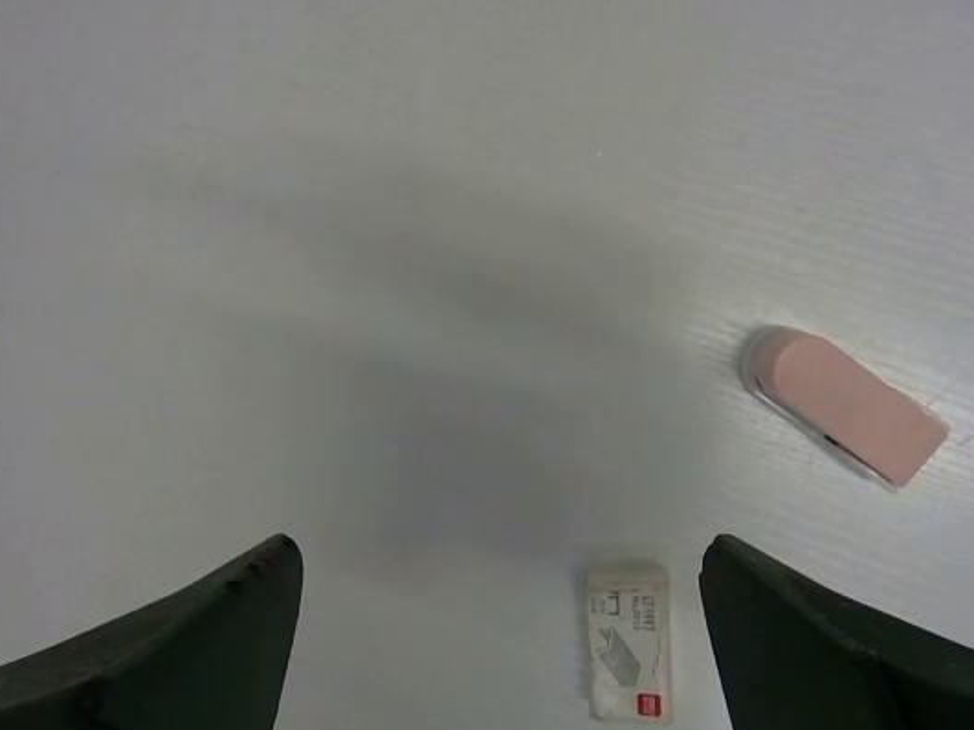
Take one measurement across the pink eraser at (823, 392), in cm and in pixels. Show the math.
Actual size: about 6.9 cm
Endpoints: (745, 340), (926, 462)
Size in pixels = sqrt((926 - 745)^2 + (462 - 340)^2) = 218 px
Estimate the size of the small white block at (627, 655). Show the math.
Actual size: about 5.7 cm
Endpoints: (626, 562), (629, 720)
Size in pixels = sqrt((629 - 626)^2 + (720 - 562)^2) = 158 px
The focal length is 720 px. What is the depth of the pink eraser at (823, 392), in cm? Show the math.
Distance = focal length * actual size / size in pixels = 720 * 6.9 / 218 = 22.8 cm
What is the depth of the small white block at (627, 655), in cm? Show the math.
Distance = focal length * actual size / size in pixels = 720 * 5.7 / 158 = 26.0 cm
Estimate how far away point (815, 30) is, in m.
0.232
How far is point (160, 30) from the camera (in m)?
0.268
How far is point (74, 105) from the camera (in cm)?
27.8
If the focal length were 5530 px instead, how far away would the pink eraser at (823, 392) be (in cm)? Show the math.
Distance = focal length * actual size / size in pixels = 5530 * 6.9 / 218 = 175.0 cm
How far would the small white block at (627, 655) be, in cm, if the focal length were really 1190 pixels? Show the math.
Distance = focal length * actual size / size in pixels = 1190 * 5.7 / 158 = 42.9 cm
